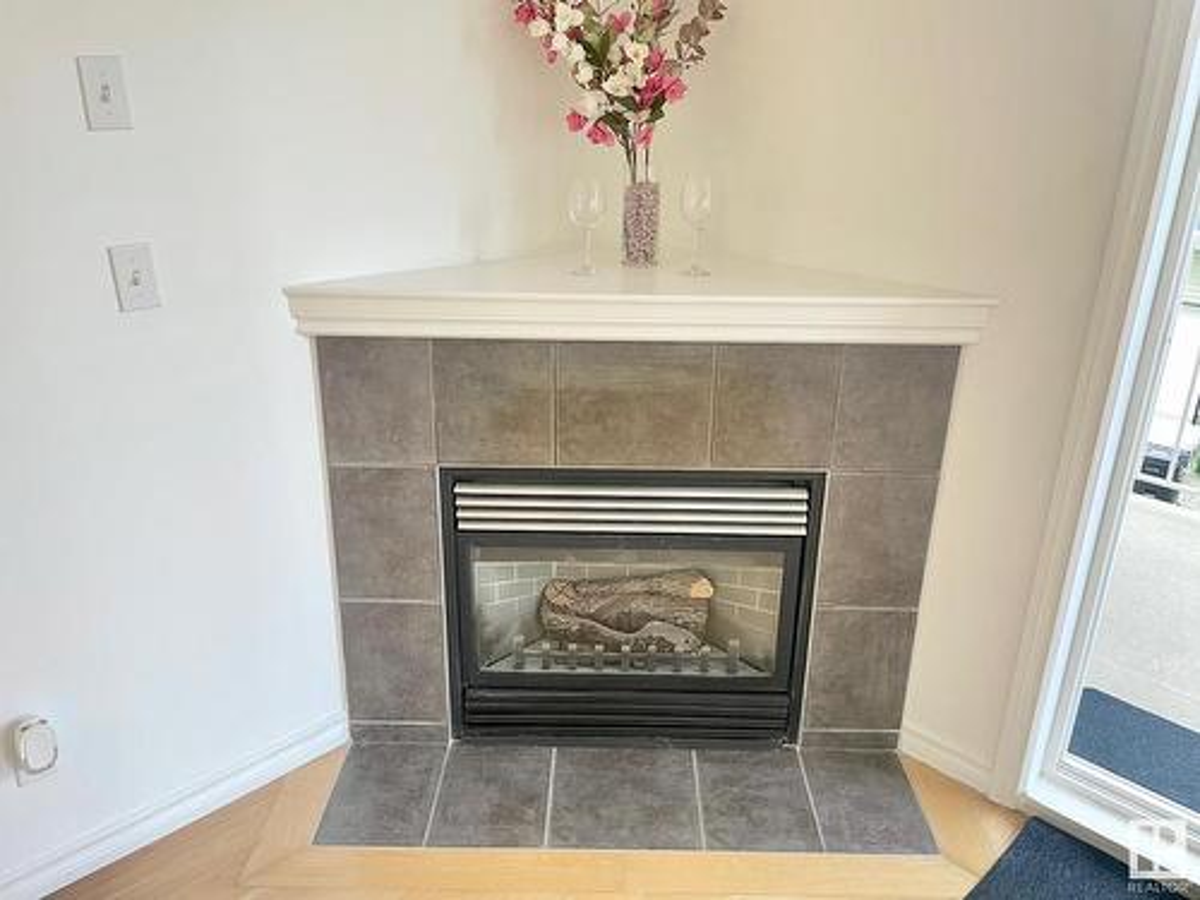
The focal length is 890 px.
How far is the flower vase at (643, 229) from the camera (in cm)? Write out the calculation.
Edge pixels: (641, 181), (641, 267)
Actual size ≈ 19.4 cm
Size in the image = 267 − 181 = 86 px
Depth = focal length × actual size / size in the image = 890 × 19.4 / 86 = 200.8 cm
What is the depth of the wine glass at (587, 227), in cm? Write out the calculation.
Edge pixels: (585, 183), (585, 276)
Actual size ≈ 20.1 cm
Size in the image = 276 − 183 = 93 px
Depth = focal length × actual size / size in the image = 890 × 20.1 / 93 = 192.4 cm
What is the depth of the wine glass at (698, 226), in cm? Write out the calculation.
Edge pixels: (695, 176), (695, 278)
Actual size ≈ 22.1 cm
Size in the image = 278 − 176 = 102 px
Depth = focal length × actual size / size in the image = 890 × 22.1 / 102 = 192.8 cm
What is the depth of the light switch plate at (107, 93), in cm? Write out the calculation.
Edge pixels: (97, 55), (109, 132)
Actual size ≈ 12.7 cm
Size in the image = √((109 − 97)² + (132 − 55)²) = 78 px
Depth = focal length × actual size / size in the image = 890 × 12.7 / 78 = 144.9 cm
